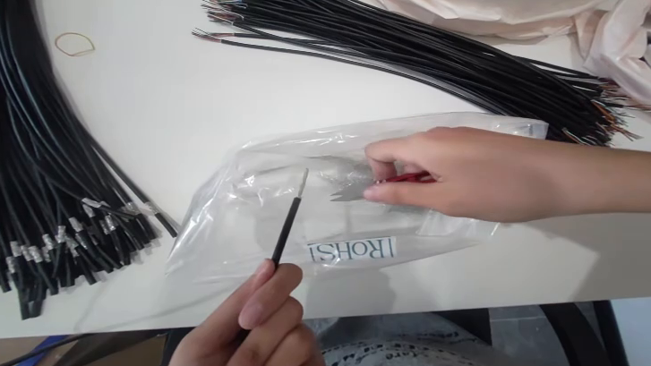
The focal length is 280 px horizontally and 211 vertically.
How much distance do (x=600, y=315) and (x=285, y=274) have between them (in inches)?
61.31

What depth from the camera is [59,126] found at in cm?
29.3

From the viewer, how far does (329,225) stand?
0.989ft

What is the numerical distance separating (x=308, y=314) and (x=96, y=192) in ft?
0.81

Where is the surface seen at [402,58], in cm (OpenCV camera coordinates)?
(9.2, -19.4, 30.3)

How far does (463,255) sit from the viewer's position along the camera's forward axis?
30.7 centimetres

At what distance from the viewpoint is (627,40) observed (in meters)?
0.28

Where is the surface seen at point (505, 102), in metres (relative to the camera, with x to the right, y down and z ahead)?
(0.212, -0.123, 0.305)

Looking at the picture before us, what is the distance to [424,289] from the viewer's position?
11.79 inches

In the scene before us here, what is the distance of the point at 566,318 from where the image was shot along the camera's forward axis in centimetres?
43.9

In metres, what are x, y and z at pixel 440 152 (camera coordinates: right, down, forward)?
(0.057, -0.020, 0.136)

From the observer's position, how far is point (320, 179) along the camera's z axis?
0.984 ft

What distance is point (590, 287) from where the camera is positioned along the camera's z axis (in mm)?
311

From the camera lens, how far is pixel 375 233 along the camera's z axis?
0.30m
